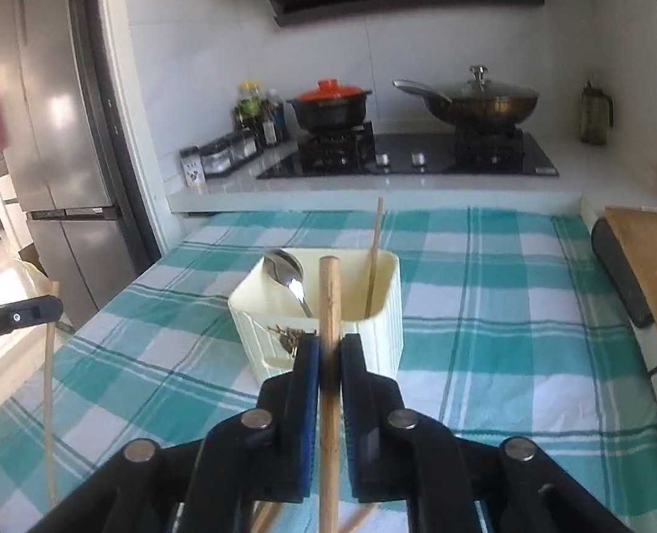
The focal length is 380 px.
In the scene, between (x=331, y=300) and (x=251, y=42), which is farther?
(x=251, y=42)

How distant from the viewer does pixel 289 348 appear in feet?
1.208

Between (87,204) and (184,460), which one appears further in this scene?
(87,204)

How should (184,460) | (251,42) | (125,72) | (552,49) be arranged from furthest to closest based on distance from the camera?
(251,42) > (552,49) > (125,72) > (184,460)

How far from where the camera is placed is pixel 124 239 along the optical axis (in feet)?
3.503

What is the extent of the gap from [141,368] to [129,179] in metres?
0.640

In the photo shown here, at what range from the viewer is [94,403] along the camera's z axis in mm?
427

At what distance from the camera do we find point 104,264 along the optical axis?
3.923 ft

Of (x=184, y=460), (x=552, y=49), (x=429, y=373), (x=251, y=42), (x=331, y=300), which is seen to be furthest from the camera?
(x=251, y=42)

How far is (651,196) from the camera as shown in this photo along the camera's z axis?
0.570 m

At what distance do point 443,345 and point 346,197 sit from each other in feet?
1.506

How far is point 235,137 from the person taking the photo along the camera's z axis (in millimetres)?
1113

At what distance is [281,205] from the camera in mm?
883

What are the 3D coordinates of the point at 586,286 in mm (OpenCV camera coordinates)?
(394, 37, 483)

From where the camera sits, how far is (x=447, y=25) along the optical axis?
1.007 meters

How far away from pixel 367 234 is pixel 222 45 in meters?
0.934

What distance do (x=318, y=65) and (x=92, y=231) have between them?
993 mm

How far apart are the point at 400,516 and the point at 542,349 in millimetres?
262

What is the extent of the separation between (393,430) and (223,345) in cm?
47.3

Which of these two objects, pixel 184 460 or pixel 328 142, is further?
pixel 328 142

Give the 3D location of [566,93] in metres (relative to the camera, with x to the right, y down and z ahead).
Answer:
(0.786, -0.555, 0.971)

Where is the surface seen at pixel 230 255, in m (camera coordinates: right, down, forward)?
(-0.198, -0.022, 0.753)

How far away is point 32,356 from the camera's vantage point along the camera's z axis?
6.749 feet
